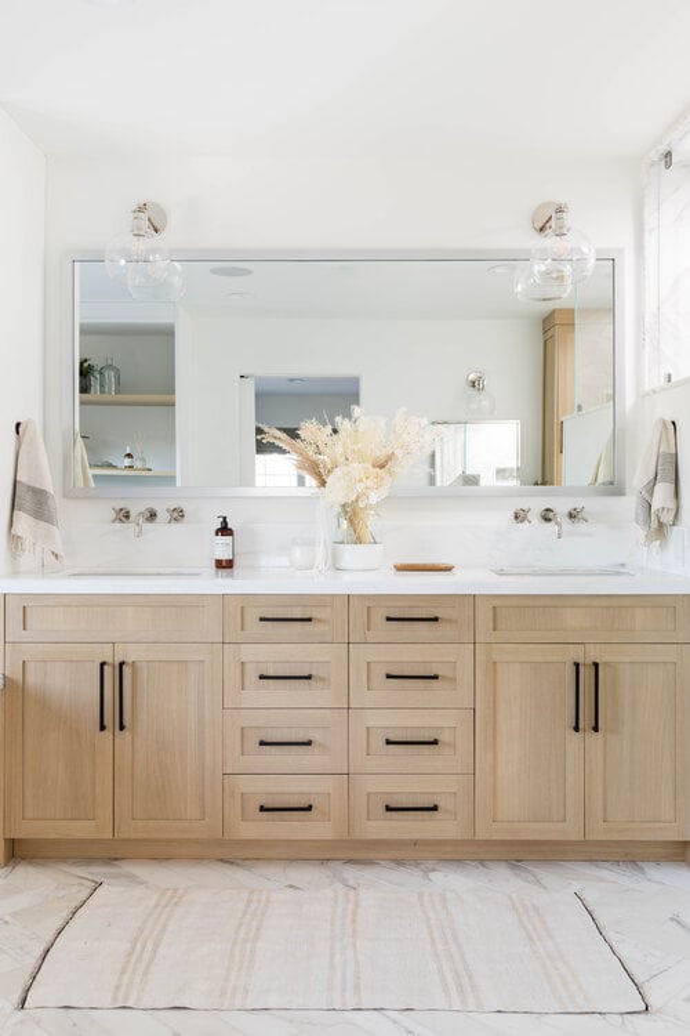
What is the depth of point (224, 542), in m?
3.06
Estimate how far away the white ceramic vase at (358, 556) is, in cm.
292.0
